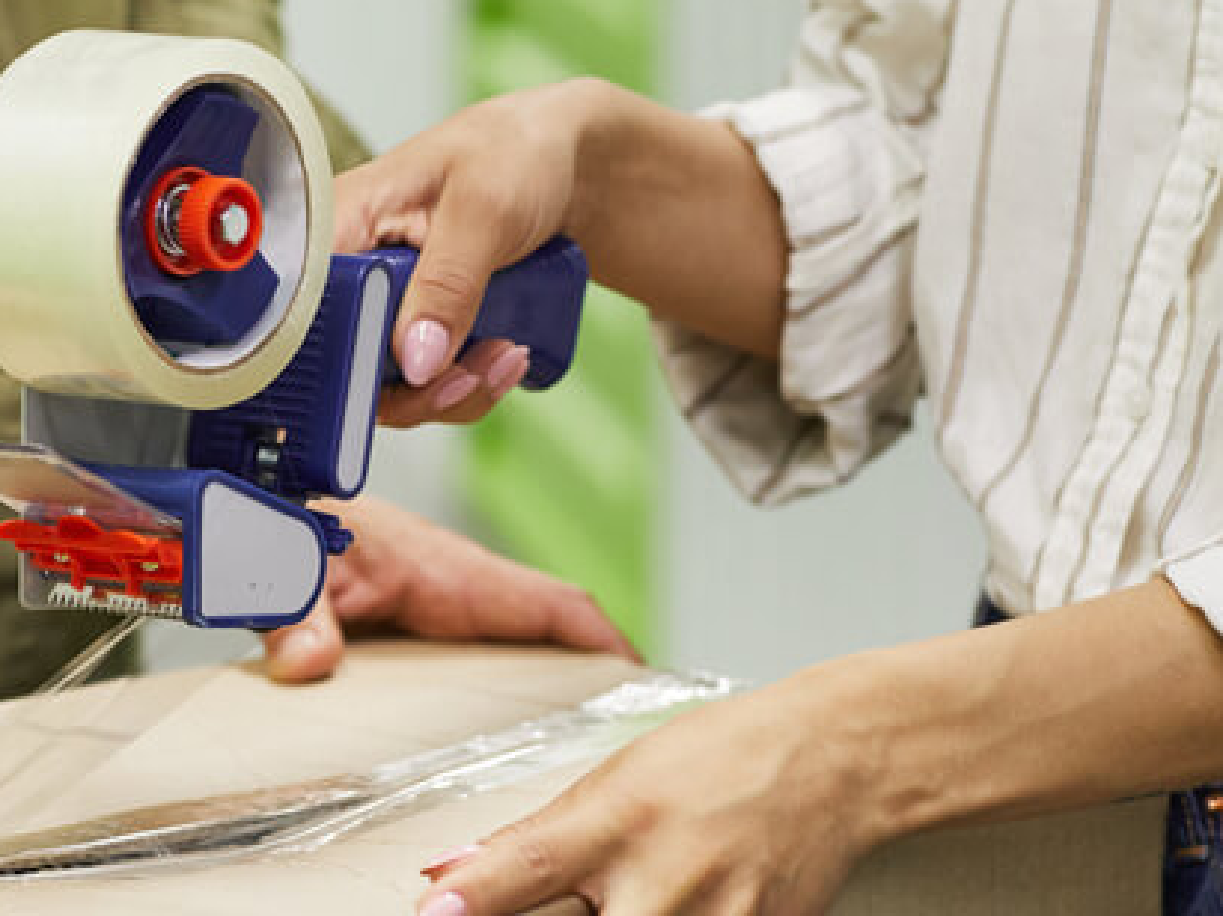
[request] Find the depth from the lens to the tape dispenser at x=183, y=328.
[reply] 110.9 centimeters.
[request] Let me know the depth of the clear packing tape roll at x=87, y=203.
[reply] 106.6 centimeters.
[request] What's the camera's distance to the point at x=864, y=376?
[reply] 147.1 centimeters.
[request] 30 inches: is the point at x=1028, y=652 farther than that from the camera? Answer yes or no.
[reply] Yes.
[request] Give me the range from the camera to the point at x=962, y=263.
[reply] 141.1 centimeters.
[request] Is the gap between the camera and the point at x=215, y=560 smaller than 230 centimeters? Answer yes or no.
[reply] Yes.
